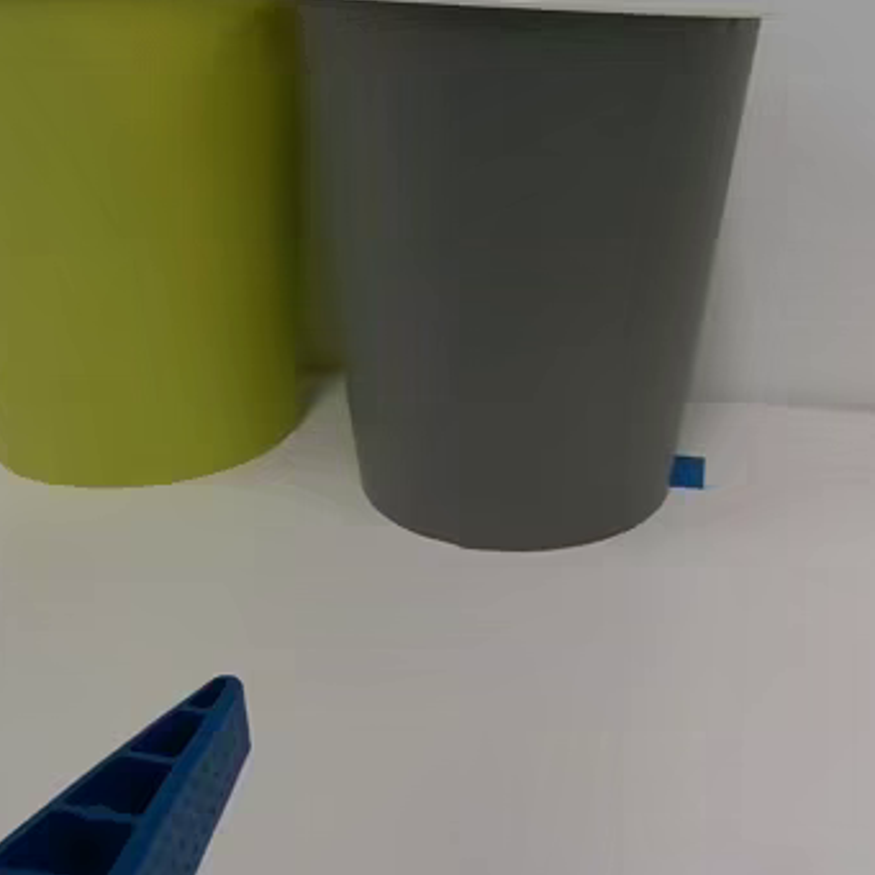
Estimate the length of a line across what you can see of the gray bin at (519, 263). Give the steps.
True span ≈ 16.0 cm
Edges: (334, 269), (703, 287)
Span in pixels = √((703 − 334)² + (287 − 269)²) = 369 px
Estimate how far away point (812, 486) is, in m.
0.528
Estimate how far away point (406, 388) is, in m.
0.427
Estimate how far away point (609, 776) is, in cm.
32.5
